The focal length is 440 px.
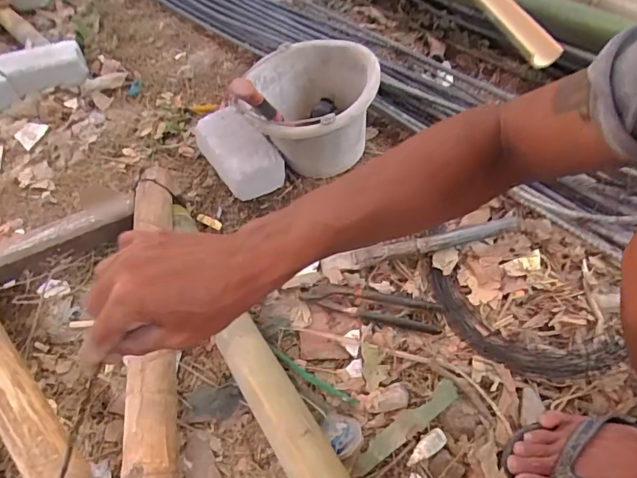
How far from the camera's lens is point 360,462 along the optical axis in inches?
22.06

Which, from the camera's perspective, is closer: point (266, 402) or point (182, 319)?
point (182, 319)

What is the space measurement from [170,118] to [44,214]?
32.4 cm

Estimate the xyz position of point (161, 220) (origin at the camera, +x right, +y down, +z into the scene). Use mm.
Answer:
(-250, -30, 707)

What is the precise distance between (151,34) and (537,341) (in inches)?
46.64

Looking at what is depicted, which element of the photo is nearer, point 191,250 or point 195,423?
point 191,250

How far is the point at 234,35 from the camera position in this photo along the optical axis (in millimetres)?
1130

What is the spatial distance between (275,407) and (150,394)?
0.496 feet

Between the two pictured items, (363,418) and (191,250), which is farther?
(363,418)

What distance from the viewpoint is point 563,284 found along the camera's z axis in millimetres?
659

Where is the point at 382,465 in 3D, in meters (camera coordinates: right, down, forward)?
(0.081, 0.285, 0.554)

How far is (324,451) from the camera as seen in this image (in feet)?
1.676

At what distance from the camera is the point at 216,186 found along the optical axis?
2.808 feet

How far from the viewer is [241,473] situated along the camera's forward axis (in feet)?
1.866

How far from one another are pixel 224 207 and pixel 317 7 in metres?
0.620

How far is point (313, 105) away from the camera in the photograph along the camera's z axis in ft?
2.940

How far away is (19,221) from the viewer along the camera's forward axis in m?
0.850

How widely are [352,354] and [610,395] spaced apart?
1.117ft

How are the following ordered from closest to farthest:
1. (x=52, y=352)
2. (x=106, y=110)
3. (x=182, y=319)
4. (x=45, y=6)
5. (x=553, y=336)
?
1. (x=182, y=319)
2. (x=553, y=336)
3. (x=52, y=352)
4. (x=106, y=110)
5. (x=45, y=6)

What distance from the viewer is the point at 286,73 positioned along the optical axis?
873 mm

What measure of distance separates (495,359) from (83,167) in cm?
86.6

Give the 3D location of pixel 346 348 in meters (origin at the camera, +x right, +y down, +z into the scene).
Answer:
(0.041, 0.161, 0.650)

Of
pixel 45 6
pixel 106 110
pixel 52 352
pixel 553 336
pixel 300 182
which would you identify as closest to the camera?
pixel 553 336
